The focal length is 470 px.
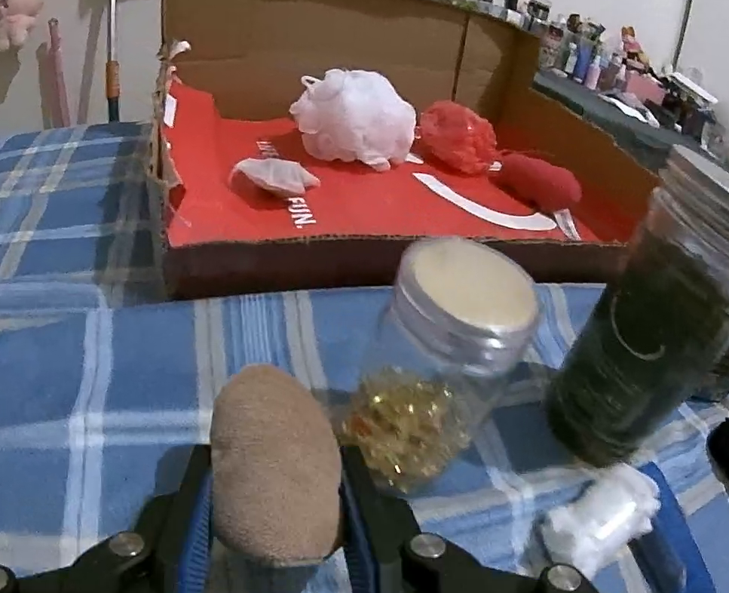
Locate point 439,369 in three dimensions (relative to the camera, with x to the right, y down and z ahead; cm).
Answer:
(1.9, 1.8, 11.3)

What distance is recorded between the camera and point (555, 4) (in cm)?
128.6

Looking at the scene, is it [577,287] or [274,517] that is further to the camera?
[577,287]

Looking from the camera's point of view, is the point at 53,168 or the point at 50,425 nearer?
the point at 50,425

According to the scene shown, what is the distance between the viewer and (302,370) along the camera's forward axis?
0.18 metres

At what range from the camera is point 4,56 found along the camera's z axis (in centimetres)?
85.5

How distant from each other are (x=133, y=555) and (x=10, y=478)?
0.09 meters

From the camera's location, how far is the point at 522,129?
0.45m

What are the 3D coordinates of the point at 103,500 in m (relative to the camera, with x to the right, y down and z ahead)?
(-0.081, 0.064, 0.119)

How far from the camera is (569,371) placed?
0.18 m

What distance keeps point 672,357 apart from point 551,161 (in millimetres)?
327

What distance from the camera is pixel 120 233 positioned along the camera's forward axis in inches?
9.11

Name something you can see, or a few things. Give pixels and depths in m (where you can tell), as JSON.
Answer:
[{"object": "white crumpled wad", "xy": [603, 513], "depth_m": 0.137}, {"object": "white mesh pouf", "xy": [354, 117]}, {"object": "tall dark jar", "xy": [667, 317], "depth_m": 0.137}, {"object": "red plush", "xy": [539, 181], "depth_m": 0.355}, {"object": "red pouf", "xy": [460, 136], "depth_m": 0.367}]

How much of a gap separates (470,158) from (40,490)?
369 millimetres

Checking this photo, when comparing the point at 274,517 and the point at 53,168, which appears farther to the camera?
the point at 53,168

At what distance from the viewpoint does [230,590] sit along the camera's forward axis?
0.11m

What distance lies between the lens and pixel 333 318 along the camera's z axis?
0.20 metres

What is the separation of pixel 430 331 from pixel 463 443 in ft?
0.17
